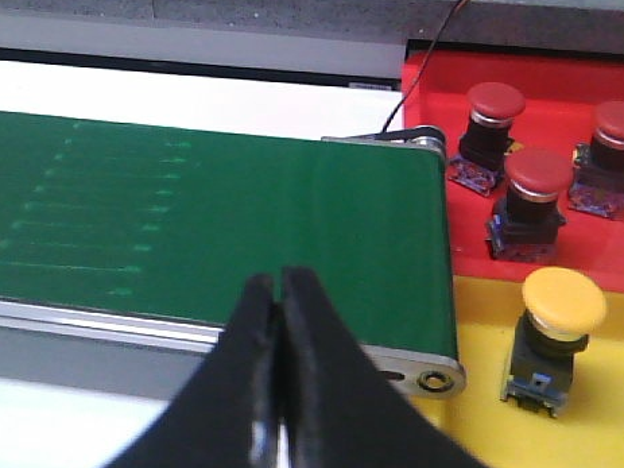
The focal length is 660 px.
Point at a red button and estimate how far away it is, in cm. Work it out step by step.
Position in the image: (497, 100)
Opposite edges: (469, 101), (524, 101)
Size in pixels = 524 − 469 = 55 px
Physical size ≈ 3.6 cm
Depth = focal length × physical size / size in pixels = 660 × 3.6 / 55 = 43.2 cm
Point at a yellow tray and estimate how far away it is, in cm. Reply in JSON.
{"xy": [603, 440], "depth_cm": 33.9}
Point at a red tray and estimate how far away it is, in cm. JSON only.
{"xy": [564, 89], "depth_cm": 56.8}
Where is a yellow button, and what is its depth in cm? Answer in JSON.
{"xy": [561, 296], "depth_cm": 31.6}
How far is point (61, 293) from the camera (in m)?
0.327
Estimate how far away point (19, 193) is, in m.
0.382
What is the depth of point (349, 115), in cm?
56.4
